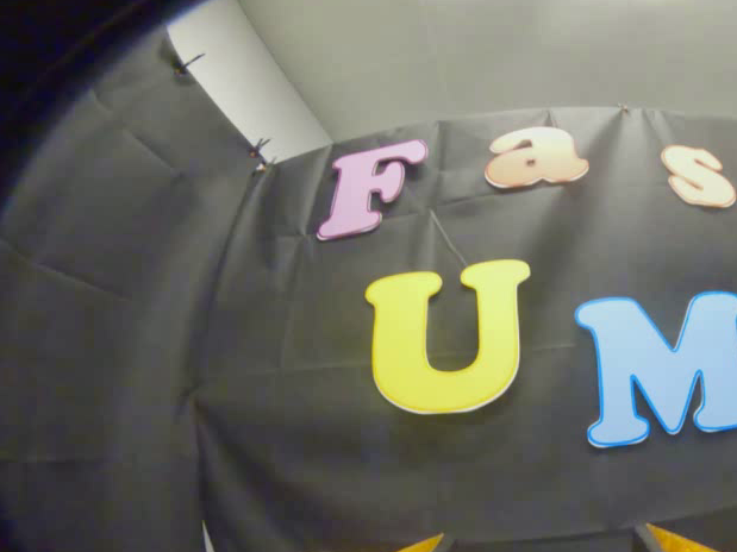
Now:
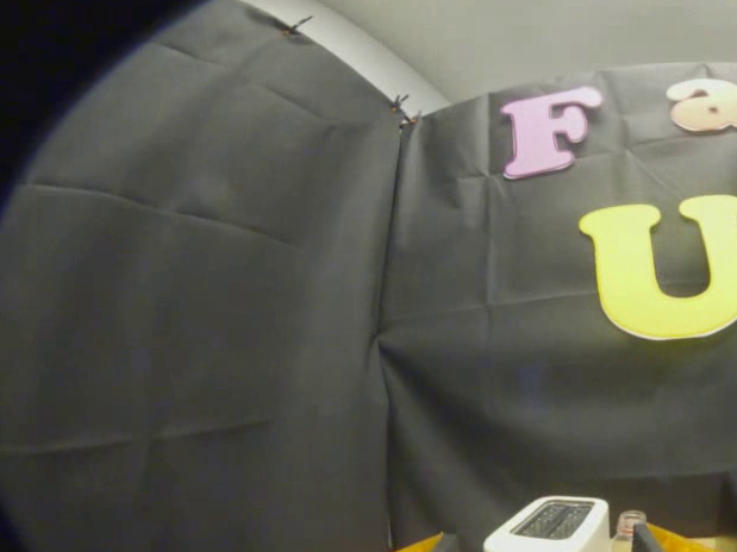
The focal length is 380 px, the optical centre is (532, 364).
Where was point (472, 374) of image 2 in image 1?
[265, 436]
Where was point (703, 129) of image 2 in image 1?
[512, 185]
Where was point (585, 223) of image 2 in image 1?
[371, 291]
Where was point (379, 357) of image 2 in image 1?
[192, 410]
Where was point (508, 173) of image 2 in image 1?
[321, 233]
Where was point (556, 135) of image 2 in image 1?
[372, 193]
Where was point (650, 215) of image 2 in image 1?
[432, 284]
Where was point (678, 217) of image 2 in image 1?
[458, 285]
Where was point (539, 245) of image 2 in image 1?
[332, 311]
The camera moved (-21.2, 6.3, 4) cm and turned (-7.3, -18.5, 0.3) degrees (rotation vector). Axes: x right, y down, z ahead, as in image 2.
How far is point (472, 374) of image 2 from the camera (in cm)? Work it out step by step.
In image 1: (265, 436)
Lens distortion: too large to triangulate
Depth by eye ≈ 81.0 cm
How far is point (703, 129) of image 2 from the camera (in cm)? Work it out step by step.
In image 1: (512, 185)
Lens distortion: too large to triangulate
Depth by eye ≈ 71.3 cm
